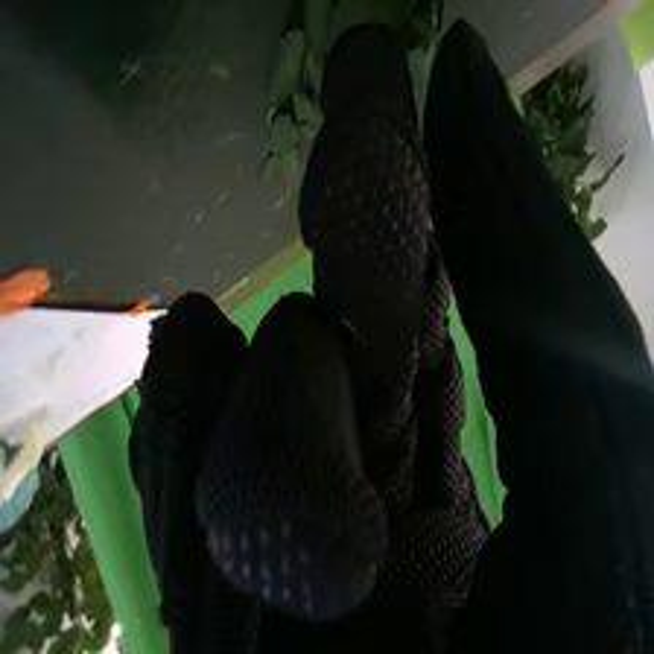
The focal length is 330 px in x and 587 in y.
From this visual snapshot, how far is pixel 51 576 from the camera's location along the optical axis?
92.29 inches

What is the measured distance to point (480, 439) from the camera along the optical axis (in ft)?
4.013

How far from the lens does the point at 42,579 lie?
232.1cm

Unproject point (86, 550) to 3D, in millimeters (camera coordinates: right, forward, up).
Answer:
(-1826, 2446, -952)

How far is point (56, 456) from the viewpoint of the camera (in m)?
2.390

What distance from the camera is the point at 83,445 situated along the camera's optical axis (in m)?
1.206

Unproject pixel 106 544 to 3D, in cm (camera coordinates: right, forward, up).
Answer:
(-82.3, 120.3, -45.6)

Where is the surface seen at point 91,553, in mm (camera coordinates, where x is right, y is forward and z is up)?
(-1792, 2459, -970)

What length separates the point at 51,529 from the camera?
234.9cm

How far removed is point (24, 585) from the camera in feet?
7.480

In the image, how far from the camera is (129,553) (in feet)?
4.035

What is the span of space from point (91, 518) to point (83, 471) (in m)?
0.102

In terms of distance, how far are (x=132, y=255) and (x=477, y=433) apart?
127.4 centimetres

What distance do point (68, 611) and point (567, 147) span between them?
4.103 meters

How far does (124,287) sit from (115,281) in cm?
1.1

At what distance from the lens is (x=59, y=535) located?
2.390 meters
